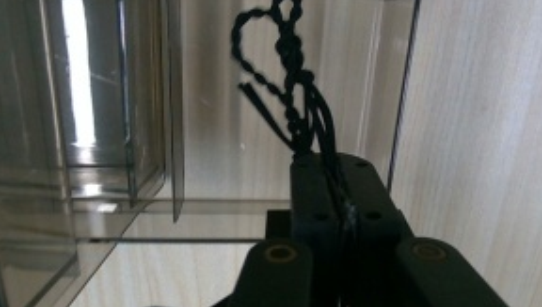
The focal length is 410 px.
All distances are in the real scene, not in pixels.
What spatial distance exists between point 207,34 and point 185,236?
9.3 centimetres

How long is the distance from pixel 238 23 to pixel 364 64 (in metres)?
0.054

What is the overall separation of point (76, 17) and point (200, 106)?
59 millimetres

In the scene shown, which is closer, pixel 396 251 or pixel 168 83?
pixel 396 251

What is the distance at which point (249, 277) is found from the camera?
6.6 centimetres

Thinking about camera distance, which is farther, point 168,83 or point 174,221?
point 174,221

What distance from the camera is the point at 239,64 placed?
0.551 ft

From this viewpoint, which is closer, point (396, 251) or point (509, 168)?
point (396, 251)

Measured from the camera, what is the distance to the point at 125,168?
18.5 centimetres

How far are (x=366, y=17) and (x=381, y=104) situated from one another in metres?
0.036

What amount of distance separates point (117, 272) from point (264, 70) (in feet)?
0.403

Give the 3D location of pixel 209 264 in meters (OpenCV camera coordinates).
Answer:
(-0.029, 0.054, 0.199)

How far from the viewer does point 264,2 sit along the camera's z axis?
0.160 metres

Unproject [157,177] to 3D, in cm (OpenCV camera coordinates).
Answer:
(-5.1, 1.1, 18.6)

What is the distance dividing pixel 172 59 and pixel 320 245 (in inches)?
4.63

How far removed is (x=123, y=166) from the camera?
0.607 ft

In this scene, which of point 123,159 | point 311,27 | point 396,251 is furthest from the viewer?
point 123,159

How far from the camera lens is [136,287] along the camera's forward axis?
0.206 meters

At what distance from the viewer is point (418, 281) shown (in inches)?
2.47

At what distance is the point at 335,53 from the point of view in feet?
0.541

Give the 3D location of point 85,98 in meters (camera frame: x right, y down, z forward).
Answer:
(-0.078, -0.023, 0.175)

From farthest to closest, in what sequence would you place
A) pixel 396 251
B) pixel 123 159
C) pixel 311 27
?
pixel 123 159 > pixel 311 27 > pixel 396 251

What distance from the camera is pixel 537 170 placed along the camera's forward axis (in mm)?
175
